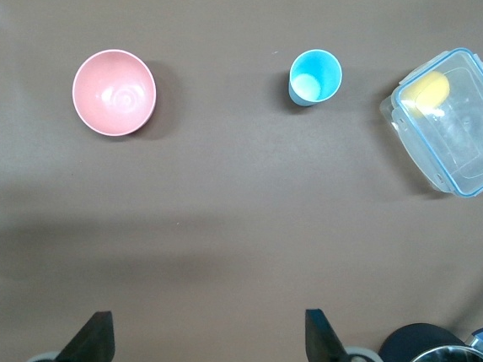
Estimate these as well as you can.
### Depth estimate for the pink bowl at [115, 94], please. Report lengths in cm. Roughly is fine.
~56 centimeters.

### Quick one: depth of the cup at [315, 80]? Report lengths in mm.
~550 millimeters.

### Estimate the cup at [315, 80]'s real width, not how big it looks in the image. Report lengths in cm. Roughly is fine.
~8 centimeters.

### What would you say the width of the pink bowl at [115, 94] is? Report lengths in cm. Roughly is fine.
~13 centimeters.

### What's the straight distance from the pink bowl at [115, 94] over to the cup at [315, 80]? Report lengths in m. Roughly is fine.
~0.34 meters.

